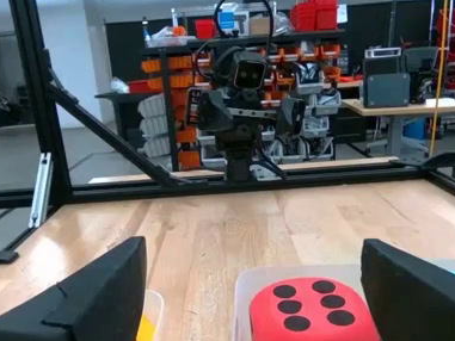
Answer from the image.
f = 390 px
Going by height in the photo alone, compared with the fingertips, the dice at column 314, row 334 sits lower.
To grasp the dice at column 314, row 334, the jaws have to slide right.
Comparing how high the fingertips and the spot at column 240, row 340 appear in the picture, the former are higher.
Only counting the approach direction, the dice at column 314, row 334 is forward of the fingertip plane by 9.2 cm.
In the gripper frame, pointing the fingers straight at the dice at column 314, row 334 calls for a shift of 4.7 cm right and 11.0 cm down.
